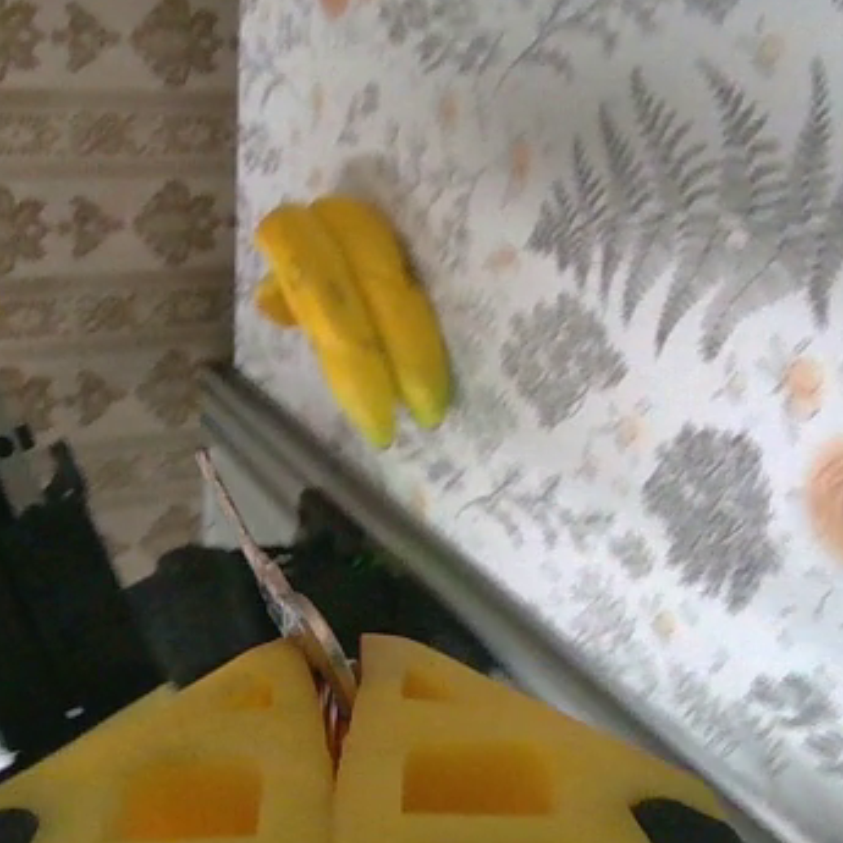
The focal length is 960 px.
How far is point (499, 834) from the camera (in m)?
0.060
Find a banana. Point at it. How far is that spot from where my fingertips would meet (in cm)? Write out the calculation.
Where the fingertips would meet: pixel (331, 692), depth ≈ 9.3 cm
Banana: pixel (316, 279), depth ≈ 46.3 cm
Ahead = object depth - fingertip depth = 46.3 - 9.3 = 37.0 cm
Right of the fingertips ≈ -0.3 cm
Down from the fingertips ≈ -5.9 cm
Straight-line distance = √(ahead² + right² + down²) = √(37.0² + (-0.3)² + (-5.9)²) = 37.5 cm
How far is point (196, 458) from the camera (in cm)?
83.7
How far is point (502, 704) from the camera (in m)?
0.076
